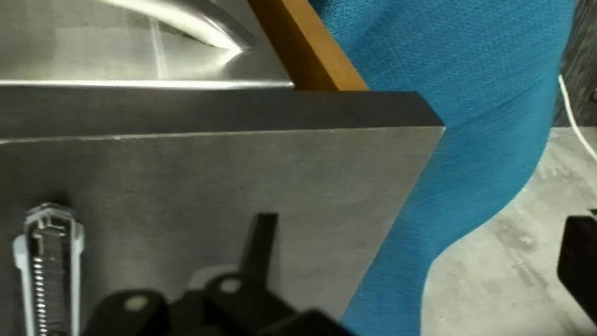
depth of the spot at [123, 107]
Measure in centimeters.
Roughly 27 centimeters.
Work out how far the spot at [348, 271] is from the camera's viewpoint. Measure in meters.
Close to 0.43 meters.
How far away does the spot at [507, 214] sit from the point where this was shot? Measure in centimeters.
Estimated at 157 centimeters.
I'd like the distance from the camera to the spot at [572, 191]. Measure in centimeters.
It's about 171 centimeters away.
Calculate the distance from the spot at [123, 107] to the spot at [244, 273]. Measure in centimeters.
I get 17 centimeters.
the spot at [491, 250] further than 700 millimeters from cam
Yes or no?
yes
